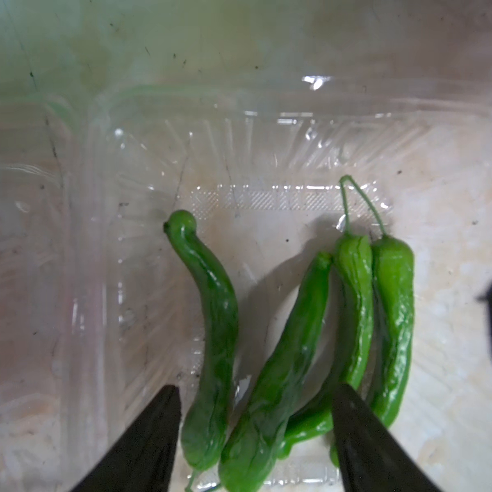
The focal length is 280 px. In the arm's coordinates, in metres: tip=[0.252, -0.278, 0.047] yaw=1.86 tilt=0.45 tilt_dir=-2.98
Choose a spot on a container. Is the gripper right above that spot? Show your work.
Container: at (243, 156)
Going straight down, the gripper lands at: (247, 352)
Offset right in the picture ~ -0.001 m
Offset up in the picture ~ 0.088 m
Picture right, in the arm's axes = (cos(yaw), sin(yaw)) = (cos(1.86), sin(1.86)) = (-0.285, 0.958)
Picture up, in the arm's axes = (-sin(yaw), cos(yaw)) = (-0.958, -0.285)
Move = offset right * picture right + offset up * picture up = -0.001 * (-0.285, 0.958) + 0.088 * (-0.958, -0.285) = (-0.084, -0.026) m
Target = tip + move = (0.252, -0.278) + (-0.084, -0.026) = (0.168, -0.304) m
Length of the move = sqrt((-0.084)**2 + (-0.026)**2) = 0.088 m
Lined up (within 0.02 m)? 0.088 >= 0.02, so no
